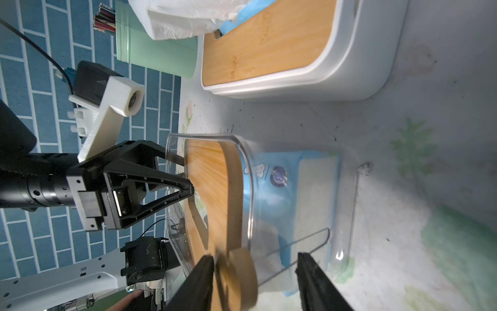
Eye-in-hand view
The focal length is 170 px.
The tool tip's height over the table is 4 in.
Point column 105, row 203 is 7 in above the table.
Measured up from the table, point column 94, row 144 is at 7 in.
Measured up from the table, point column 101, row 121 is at 7 in.
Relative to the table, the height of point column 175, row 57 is 2 in.
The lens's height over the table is 6 in.
